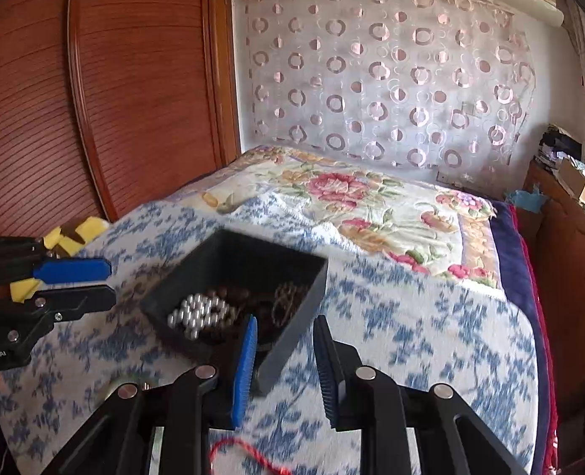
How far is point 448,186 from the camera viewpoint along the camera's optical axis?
1756 mm

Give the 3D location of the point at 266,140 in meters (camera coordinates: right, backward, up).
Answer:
(-0.231, -2.243, 0.891)

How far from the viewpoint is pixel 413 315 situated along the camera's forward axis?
0.245 metres

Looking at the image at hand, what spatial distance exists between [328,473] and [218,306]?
0.185m

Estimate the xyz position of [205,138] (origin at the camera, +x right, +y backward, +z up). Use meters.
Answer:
(-0.446, -1.229, 0.523)

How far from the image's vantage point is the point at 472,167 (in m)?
1.565

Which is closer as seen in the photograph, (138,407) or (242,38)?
(138,407)

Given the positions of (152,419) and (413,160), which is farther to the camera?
(413,160)

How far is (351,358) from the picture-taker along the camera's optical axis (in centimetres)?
8.7

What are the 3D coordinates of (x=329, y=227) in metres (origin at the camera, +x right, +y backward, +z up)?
(0.117, -0.827, 0.034)

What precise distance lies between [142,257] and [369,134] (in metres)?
1.912

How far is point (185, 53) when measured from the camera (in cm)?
90.0

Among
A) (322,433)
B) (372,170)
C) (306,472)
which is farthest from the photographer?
(372,170)

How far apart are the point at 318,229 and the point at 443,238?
468 millimetres

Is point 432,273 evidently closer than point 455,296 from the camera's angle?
No

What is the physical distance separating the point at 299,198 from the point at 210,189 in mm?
361

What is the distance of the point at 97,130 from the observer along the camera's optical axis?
673mm

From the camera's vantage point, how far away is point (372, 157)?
6.371 ft

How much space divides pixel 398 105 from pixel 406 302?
6.052ft

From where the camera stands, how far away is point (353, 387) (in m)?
0.072

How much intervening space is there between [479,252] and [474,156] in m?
1.212

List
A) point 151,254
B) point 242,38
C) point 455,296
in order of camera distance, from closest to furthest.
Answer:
1. point 455,296
2. point 151,254
3. point 242,38

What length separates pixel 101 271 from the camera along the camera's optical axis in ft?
0.468
